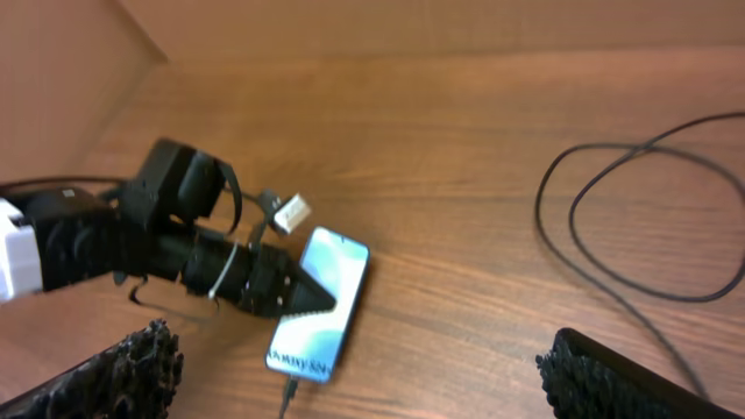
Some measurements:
What lateral correction lines the TCP up with the phone at column 306, row 343, in mm?
Left: 72 mm
How far ahead along the tool axis is the phone at column 306, row 343 from the TCP, in mm?
248 mm
